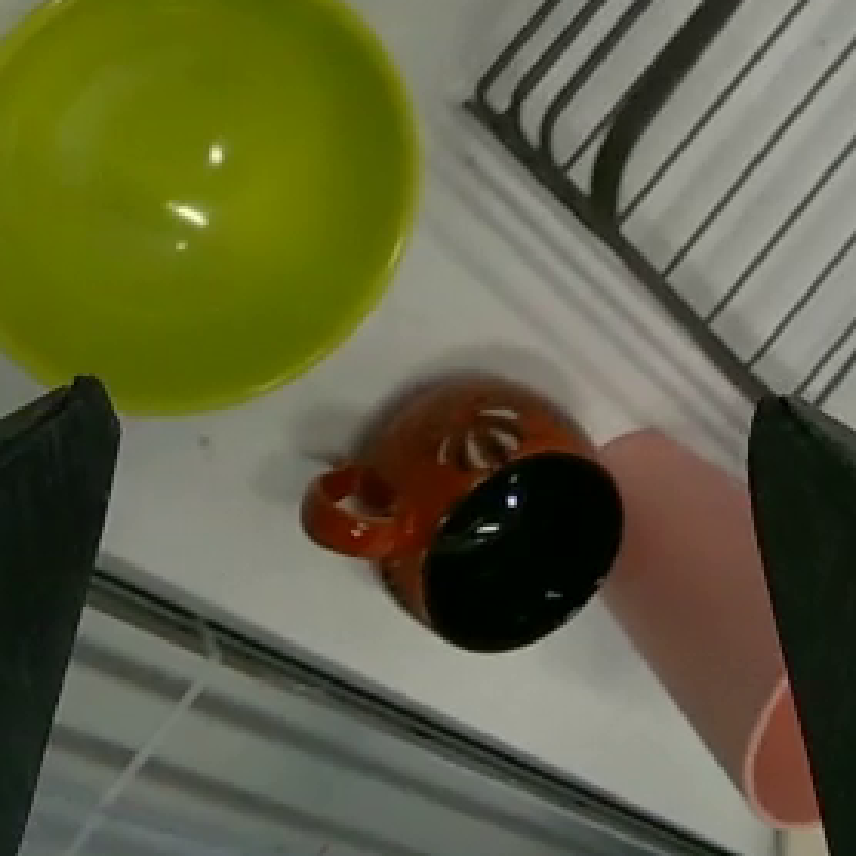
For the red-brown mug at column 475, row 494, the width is 89 mm.
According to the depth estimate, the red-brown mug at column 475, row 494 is 356 mm from the camera.
